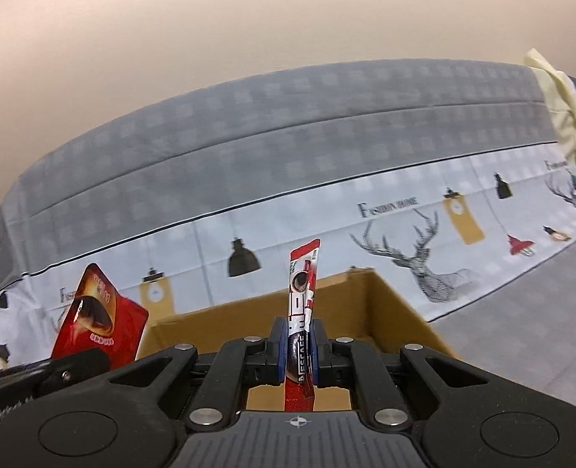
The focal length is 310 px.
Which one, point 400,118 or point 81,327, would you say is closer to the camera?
point 81,327

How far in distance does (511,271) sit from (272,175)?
49.7cm

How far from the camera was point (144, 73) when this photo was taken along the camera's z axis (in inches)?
25.85

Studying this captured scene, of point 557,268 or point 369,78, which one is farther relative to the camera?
point 369,78

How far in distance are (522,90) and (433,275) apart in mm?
670

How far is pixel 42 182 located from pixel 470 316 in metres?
0.875

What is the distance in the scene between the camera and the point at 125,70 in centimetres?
64.5

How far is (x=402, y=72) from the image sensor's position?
0.616 m

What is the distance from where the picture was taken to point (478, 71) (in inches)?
25.25

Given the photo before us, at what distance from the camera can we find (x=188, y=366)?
79mm

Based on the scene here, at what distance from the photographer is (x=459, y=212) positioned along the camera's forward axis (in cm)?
59.4

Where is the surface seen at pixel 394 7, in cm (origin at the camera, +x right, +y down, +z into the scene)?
(29.2, -65.1, 68.8)

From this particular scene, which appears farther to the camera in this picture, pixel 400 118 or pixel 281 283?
pixel 400 118

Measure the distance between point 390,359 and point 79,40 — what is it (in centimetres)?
97.2

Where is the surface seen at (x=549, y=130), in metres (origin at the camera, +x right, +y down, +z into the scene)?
(0.795, -0.334, 0.677)

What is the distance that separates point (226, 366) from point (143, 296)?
0.509 metres

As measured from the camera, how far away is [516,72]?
2.161ft

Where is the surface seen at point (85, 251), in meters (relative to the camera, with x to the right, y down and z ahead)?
(-0.411, 0.028, 0.541)

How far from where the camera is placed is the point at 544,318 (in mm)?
351

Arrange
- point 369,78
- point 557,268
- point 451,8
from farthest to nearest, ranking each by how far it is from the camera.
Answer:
point 451,8, point 369,78, point 557,268

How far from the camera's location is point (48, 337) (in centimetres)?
47.6

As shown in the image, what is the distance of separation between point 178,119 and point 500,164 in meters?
0.745

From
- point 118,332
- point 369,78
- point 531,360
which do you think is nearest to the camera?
point 118,332
